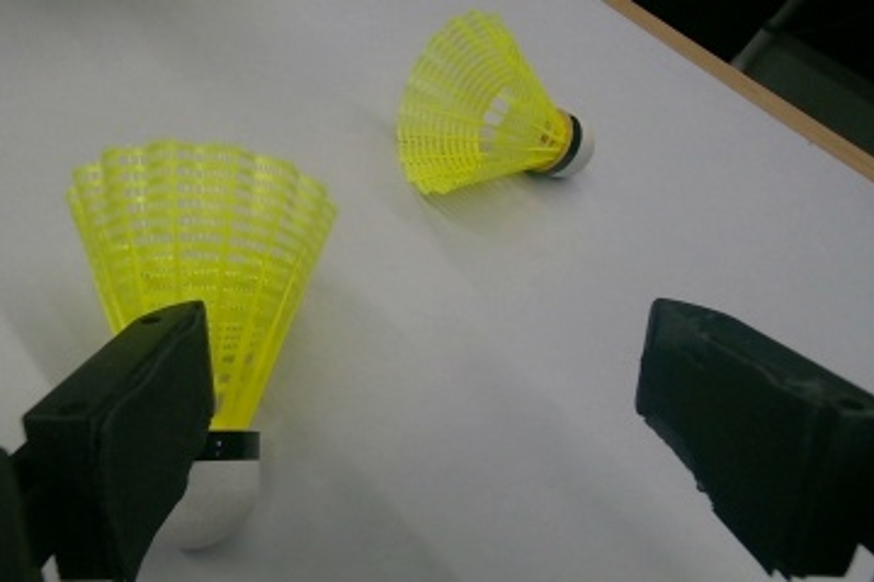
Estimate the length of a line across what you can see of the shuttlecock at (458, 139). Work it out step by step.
Real size ≈ 5.9 cm
Edge pixels: (409, 179), (537, 78)
Apparent size = √((537 − 409)² + (179 − 78)²) = 163 px
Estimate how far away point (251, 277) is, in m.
0.116
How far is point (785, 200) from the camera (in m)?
0.277
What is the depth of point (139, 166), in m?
0.107
